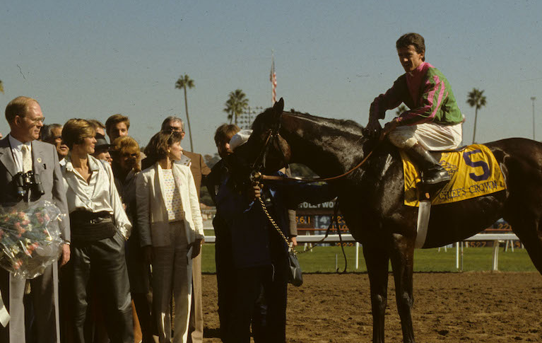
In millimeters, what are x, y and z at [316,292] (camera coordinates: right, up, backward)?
(673, -1774, -12006)

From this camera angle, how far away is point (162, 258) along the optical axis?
278 inches

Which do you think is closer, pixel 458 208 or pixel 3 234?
pixel 3 234

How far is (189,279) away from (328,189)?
1.60 meters

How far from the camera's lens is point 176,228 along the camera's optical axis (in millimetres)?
7113

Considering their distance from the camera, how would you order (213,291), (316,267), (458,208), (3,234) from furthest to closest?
(316,267) > (213,291) > (458,208) > (3,234)

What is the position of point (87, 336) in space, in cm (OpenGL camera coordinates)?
(-142, -127, -642)

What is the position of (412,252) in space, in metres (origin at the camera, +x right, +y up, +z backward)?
(1.11, -0.64, -6.42)

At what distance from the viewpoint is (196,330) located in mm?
7603

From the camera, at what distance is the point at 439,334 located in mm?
8147

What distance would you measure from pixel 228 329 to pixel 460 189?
2195mm

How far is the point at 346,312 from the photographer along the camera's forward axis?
32.0ft

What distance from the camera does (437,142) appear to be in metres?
6.41

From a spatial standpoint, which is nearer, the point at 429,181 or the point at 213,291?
the point at 429,181

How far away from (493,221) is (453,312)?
3.18 m

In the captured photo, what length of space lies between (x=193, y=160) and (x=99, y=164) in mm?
1842

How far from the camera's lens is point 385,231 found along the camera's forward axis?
6179 mm

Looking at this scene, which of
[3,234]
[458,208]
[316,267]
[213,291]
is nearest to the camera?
[3,234]

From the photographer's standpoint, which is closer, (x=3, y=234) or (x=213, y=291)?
(x=3, y=234)

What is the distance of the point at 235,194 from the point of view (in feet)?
20.6

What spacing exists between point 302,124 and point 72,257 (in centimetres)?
195

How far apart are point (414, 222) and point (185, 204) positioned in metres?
2.00

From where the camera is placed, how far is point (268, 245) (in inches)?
249
